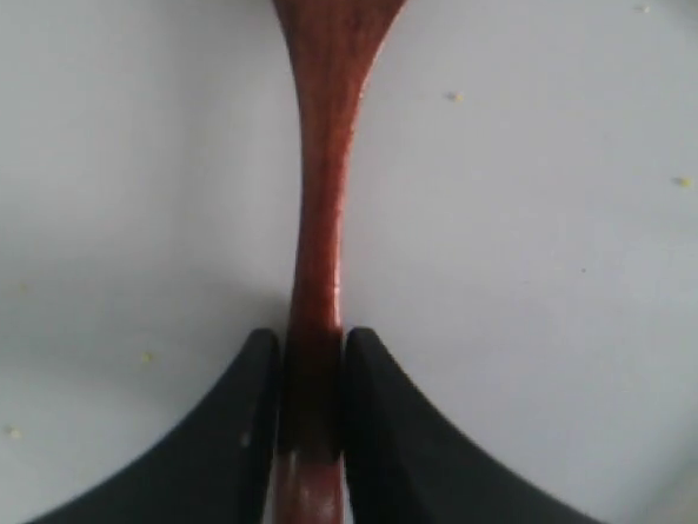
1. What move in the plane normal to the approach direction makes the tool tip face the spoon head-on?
right by 0.004 metres, up by 0.071 metres
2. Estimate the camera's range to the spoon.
0.102 metres
